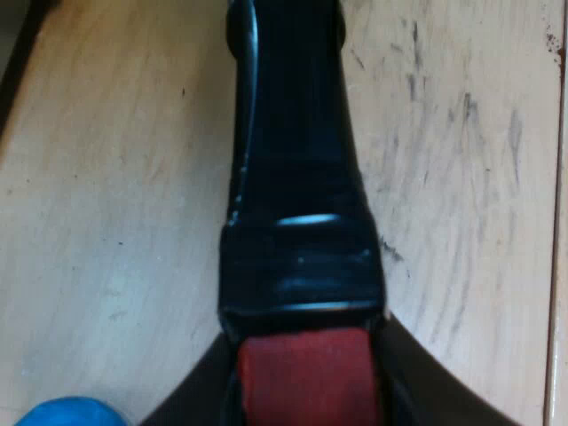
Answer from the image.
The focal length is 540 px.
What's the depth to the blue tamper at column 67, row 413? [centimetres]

about 19.4 cm

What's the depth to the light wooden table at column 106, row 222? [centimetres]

about 23.3 cm

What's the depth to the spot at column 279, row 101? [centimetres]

about 9.8 cm

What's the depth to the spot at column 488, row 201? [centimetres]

about 23.8 cm

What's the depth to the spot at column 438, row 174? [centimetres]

about 24.2 cm

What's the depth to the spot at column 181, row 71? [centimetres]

about 25.5 cm

